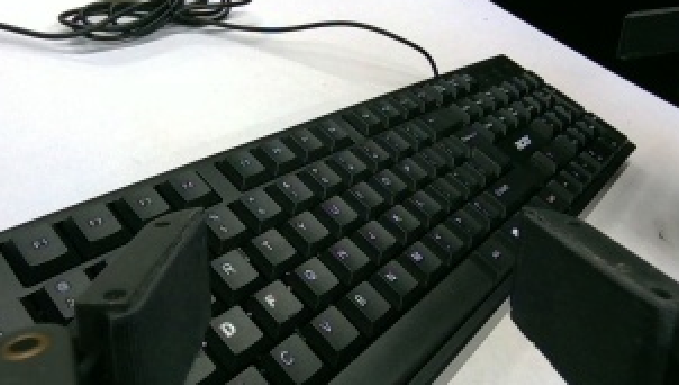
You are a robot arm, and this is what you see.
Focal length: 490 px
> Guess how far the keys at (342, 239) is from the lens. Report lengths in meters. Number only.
0.198
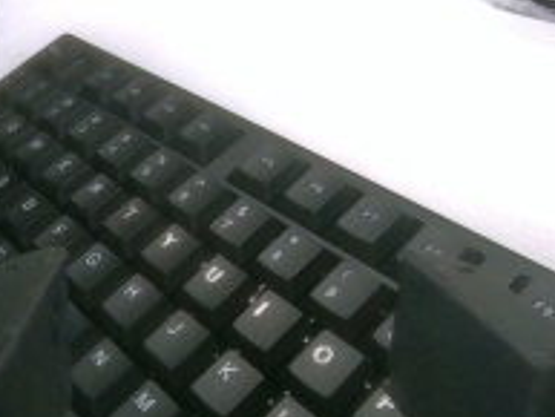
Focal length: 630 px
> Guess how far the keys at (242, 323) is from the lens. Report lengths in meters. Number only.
0.158
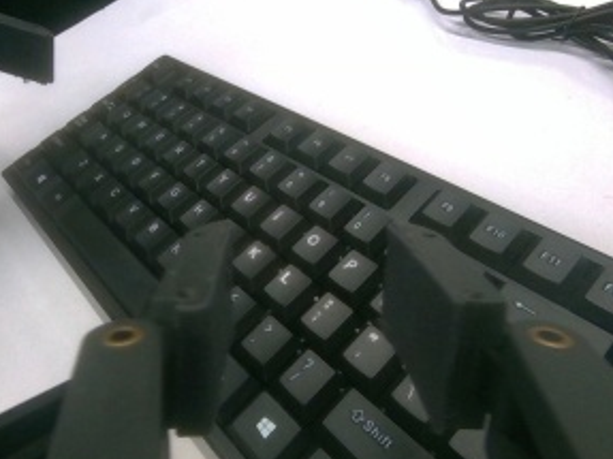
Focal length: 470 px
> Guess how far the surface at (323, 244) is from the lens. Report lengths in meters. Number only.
0.174
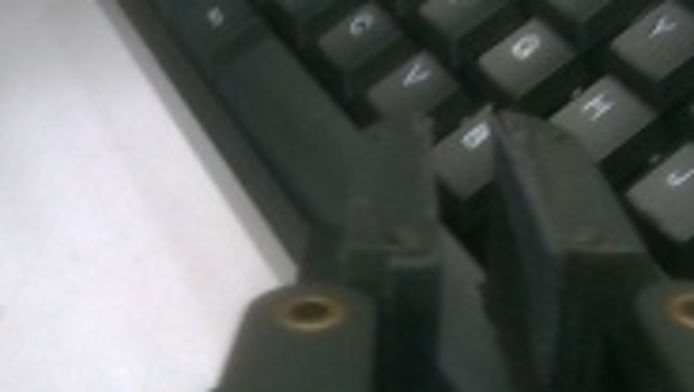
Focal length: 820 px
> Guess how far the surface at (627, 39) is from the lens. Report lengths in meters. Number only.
0.139
